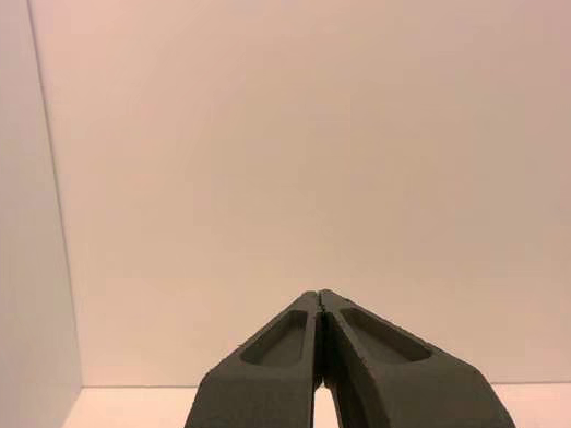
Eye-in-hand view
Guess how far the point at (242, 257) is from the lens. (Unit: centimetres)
52.6 cm
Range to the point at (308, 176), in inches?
19.6 in
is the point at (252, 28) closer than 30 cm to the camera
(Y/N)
N
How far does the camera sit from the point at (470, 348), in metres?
0.565 m
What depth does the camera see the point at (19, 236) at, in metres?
0.440 m
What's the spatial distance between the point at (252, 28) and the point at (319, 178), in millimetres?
160 mm
